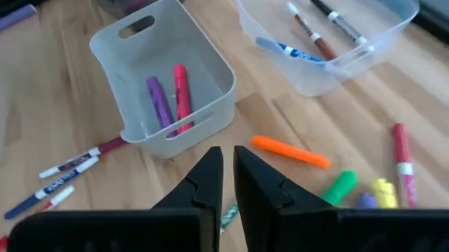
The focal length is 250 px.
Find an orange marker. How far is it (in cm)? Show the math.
Location: (265, 143)
Endpoints: (253, 139), (329, 164)
Size in pixels = sqrt((329 - 253)**2 + (164 - 139)**2) = 80 px
Real size ~ 8.8 cm
Depth = focal length * real size / size in pixels = 250 * 8.8 / 80 = 27.5 cm
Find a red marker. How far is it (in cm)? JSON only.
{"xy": [183, 98], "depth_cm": 34.7}
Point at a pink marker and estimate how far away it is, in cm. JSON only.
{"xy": [403, 156], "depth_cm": 26.6}
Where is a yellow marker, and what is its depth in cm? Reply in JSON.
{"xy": [382, 189], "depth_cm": 25.1}
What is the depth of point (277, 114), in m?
0.329
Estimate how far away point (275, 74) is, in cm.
35.9
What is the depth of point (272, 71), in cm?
36.2
